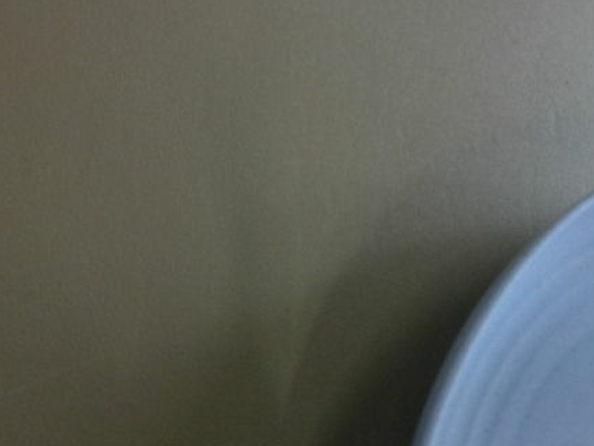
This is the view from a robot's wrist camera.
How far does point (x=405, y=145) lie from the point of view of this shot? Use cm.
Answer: 18.1 centimeters
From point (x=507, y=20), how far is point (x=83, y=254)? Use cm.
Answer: 14.0 centimeters
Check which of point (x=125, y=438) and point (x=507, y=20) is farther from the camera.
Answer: point (x=507, y=20)
